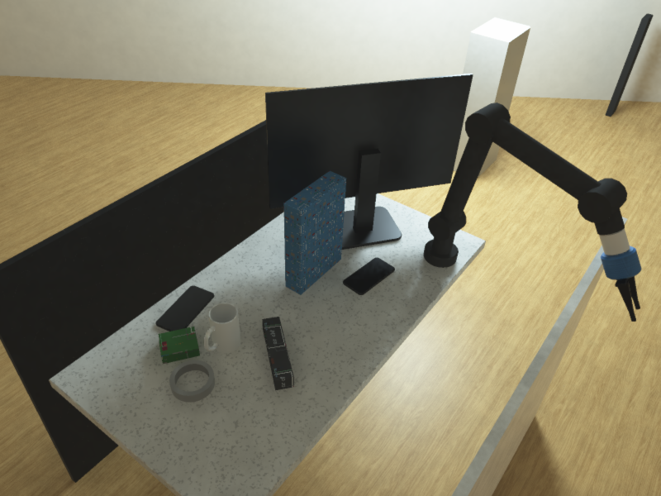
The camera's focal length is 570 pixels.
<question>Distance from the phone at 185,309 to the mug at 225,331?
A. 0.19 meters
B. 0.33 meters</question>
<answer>A. 0.19 meters</answer>
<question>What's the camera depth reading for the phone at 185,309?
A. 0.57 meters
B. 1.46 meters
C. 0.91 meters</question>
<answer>B. 1.46 meters</answer>
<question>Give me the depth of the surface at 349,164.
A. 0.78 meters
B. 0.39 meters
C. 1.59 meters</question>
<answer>C. 1.59 meters</answer>
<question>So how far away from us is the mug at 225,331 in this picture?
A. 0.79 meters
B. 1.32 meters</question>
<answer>B. 1.32 meters</answer>
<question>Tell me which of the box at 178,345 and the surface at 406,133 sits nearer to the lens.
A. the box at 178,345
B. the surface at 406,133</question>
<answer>A. the box at 178,345</answer>
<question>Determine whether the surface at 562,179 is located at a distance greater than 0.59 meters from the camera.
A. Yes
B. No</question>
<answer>A. Yes</answer>
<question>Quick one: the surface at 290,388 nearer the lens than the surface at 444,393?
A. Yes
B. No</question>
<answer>A. Yes</answer>
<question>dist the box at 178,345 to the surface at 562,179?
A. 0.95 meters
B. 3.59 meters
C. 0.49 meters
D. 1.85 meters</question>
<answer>A. 0.95 meters</answer>
